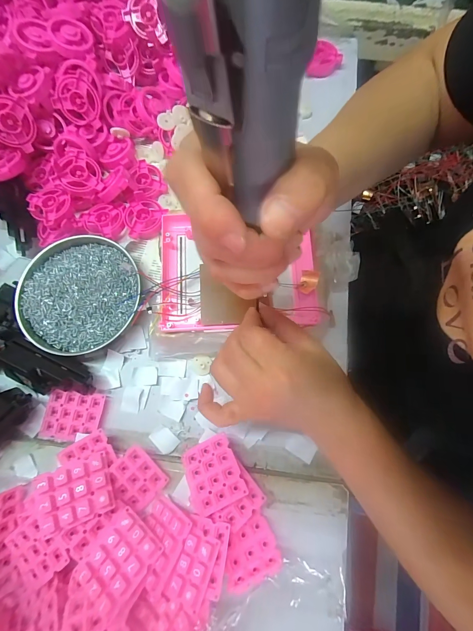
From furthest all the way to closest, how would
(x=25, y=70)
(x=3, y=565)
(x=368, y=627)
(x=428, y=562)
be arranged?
(x=368, y=627) → (x=25, y=70) → (x=3, y=565) → (x=428, y=562)

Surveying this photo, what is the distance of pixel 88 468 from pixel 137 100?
0.43 m

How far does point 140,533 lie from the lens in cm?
24.5

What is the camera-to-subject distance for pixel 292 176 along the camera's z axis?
114 mm

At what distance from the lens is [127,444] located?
0.30 m

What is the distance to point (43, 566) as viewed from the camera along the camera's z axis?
240mm

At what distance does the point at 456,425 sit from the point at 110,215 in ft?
1.57

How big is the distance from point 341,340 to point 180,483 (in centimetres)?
22.9

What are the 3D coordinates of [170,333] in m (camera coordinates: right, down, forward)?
(-0.068, 0.019, 0.295)

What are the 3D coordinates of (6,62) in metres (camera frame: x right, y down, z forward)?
(-0.263, -0.288, 0.323)

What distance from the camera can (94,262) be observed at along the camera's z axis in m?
0.33

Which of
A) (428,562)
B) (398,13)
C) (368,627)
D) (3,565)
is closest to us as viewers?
(428,562)

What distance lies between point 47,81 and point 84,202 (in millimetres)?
144

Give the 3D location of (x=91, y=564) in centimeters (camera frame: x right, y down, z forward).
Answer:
(-12.1, 20.8, 23.6)

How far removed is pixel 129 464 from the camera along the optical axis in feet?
0.90

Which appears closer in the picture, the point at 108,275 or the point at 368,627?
the point at 108,275

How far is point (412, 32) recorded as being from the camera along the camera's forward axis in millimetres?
419

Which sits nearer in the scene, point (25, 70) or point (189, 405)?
point (189, 405)

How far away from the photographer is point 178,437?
0.30 meters

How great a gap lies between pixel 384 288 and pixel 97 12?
0.53 metres

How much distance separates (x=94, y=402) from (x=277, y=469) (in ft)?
0.69

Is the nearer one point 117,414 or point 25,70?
point 117,414

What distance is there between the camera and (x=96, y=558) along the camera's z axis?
234 mm
